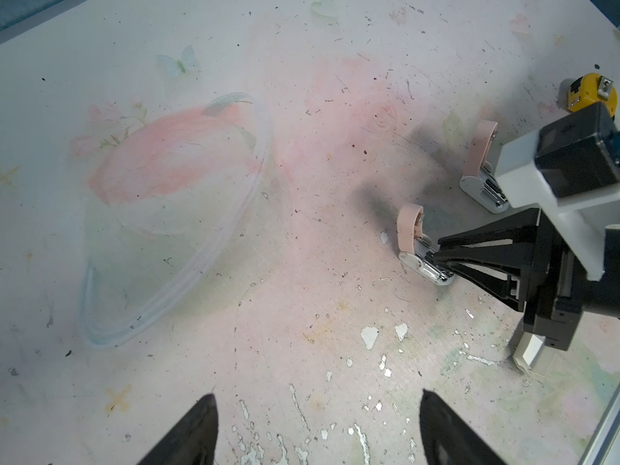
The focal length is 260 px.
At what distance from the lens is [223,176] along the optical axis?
28.3cm

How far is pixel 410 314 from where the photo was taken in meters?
0.270

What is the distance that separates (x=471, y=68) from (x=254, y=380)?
0.452m

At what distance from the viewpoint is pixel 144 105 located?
293 millimetres

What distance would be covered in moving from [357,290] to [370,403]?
0.340 feet

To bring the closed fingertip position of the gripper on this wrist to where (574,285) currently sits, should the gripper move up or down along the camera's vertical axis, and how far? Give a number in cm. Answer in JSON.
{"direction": "up", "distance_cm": 2.6}

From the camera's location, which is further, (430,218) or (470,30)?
(470,30)

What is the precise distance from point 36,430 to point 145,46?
1.184 feet

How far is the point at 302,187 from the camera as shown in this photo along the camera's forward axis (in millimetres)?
291

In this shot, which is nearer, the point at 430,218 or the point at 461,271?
the point at 461,271

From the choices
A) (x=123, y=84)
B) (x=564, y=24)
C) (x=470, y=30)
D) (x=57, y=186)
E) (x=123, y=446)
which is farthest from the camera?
(x=564, y=24)

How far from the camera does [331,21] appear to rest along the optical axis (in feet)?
1.163

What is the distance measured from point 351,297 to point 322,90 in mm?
232

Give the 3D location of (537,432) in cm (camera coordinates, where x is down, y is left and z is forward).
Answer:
(19.9, -24.4, 25.6)

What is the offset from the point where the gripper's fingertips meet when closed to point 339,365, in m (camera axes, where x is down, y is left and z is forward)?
(0.066, -0.027, 0.159)

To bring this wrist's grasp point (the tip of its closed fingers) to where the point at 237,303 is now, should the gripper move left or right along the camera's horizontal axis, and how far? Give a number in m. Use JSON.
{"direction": "left", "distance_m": 0.072}

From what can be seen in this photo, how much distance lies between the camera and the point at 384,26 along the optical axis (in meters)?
0.364

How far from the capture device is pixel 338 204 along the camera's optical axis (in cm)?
29.1

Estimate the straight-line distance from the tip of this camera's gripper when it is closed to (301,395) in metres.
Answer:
0.172

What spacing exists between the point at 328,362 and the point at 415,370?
0.093 m

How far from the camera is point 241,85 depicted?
31.4 centimetres

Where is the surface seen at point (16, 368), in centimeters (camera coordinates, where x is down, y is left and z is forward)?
(10.7, 24.7, 21.8)

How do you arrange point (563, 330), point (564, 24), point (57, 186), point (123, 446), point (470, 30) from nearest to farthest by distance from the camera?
point (563, 330), point (123, 446), point (57, 186), point (470, 30), point (564, 24)

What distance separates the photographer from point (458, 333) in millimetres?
272

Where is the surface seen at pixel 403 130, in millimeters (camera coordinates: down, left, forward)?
(-115, -115, 327)

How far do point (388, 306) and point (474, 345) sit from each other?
0.104m
